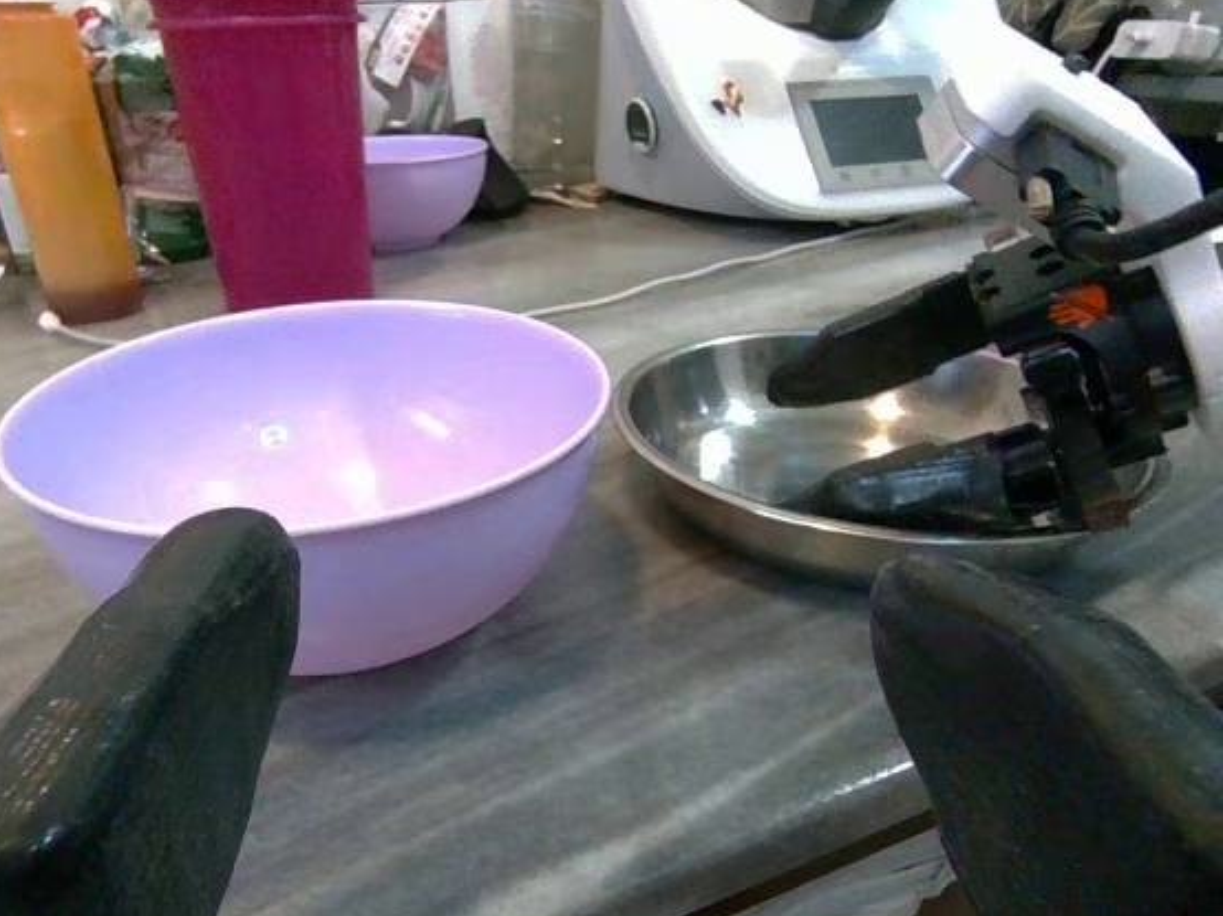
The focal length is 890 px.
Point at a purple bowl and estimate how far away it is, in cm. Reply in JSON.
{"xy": [307, 462], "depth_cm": 26.9}
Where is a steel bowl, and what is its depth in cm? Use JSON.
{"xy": [738, 440], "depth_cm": 30.2}
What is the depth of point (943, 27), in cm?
64.9
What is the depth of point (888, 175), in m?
0.61
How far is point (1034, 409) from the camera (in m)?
0.23
